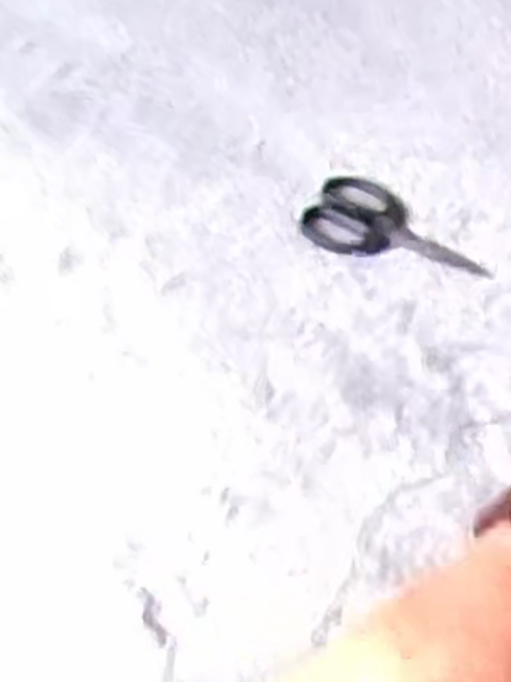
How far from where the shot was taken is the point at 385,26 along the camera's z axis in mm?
824

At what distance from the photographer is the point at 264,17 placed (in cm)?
83.6

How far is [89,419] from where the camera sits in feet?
1.95

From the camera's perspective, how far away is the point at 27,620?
53.2cm

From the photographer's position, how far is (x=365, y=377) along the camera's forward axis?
0.63 m

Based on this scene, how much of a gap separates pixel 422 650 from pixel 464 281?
0.44 meters

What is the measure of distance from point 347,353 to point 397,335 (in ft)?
0.11

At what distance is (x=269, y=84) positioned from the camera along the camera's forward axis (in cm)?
79.2

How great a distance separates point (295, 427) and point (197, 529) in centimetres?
8.2

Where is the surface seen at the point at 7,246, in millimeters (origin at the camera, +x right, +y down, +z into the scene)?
(-140, -53, 688)

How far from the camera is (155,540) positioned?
0.55 metres

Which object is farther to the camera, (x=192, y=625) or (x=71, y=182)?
(x=71, y=182)

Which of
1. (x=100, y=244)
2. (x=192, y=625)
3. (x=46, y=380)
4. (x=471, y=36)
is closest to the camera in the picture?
(x=192, y=625)

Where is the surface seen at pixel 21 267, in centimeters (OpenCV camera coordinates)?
(-13.0, -4.0, 67.6)

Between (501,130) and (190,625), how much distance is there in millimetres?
402

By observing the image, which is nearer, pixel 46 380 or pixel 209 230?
pixel 46 380

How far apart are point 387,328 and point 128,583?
21.6 centimetres

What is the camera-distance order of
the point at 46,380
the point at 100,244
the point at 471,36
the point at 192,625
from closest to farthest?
the point at 192,625 < the point at 46,380 < the point at 100,244 < the point at 471,36

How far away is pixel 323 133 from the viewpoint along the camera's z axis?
30.09 inches

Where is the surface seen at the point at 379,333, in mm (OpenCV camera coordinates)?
(70, -4, 652)

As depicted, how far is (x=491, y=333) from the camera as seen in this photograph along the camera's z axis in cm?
65.1

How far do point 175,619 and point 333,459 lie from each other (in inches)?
4.79

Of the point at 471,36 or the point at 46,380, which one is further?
the point at 471,36
